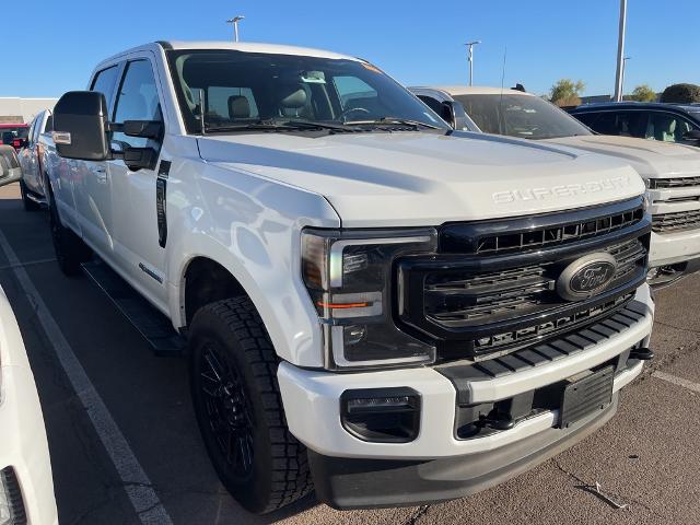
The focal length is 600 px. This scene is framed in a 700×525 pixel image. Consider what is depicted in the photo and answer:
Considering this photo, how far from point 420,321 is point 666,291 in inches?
188

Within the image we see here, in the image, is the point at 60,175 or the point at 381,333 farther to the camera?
the point at 60,175

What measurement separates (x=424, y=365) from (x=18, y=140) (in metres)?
15.1

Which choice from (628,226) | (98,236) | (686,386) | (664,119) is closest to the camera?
(628,226)

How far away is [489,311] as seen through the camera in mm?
2047

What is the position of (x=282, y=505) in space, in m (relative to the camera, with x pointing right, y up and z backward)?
(-0.27, -0.96, -2.36)

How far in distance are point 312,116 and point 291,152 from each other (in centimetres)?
99

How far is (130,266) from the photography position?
3.84 m

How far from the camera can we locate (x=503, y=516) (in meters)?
2.55

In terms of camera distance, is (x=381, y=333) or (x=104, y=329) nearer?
(x=381, y=333)

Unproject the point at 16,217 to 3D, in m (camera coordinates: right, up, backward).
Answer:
(-6.49, 0.88, -11.62)

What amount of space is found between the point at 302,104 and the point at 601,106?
612 centimetres

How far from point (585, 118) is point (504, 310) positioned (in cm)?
714

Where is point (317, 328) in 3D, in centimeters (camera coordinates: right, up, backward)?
(-10, -21, -191)

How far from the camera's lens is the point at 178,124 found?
3.04m

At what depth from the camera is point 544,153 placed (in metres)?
2.66

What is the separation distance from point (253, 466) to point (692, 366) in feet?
10.5

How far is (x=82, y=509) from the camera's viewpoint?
2627 millimetres

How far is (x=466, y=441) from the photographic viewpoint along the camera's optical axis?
1967mm

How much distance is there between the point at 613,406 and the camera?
8.46 feet

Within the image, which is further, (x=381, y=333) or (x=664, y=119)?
(x=664, y=119)

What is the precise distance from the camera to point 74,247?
627cm

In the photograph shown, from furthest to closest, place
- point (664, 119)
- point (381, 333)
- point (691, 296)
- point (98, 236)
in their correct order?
point (664, 119) → point (691, 296) → point (98, 236) → point (381, 333)
